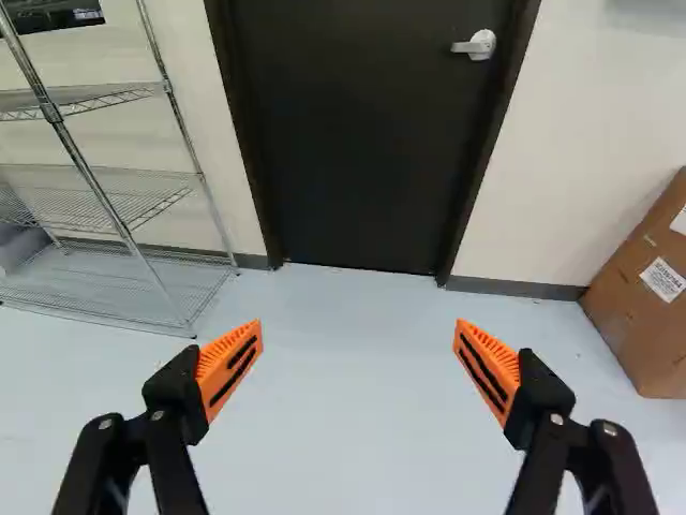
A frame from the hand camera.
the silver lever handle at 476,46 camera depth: 75 cm
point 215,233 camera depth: 132 cm
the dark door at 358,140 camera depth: 101 cm
